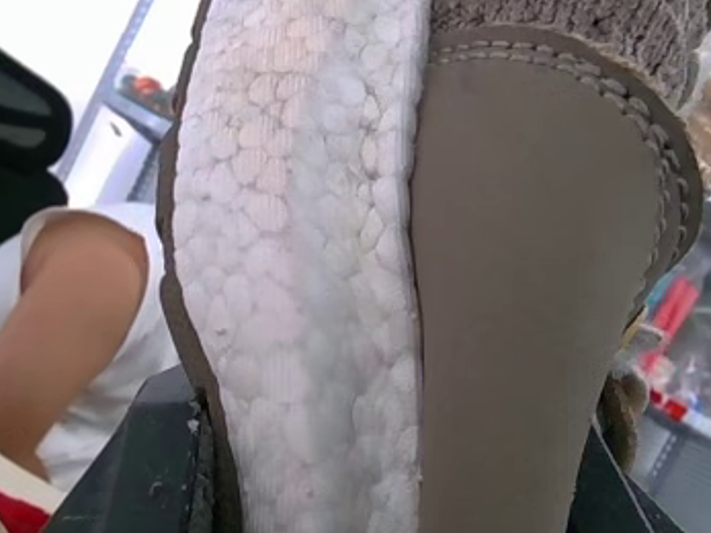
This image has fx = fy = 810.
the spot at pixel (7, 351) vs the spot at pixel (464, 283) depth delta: 776 millimeters
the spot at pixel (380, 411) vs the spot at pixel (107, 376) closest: The spot at pixel (380, 411)
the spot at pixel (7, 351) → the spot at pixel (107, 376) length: 122 millimeters
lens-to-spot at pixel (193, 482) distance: 60 millimeters
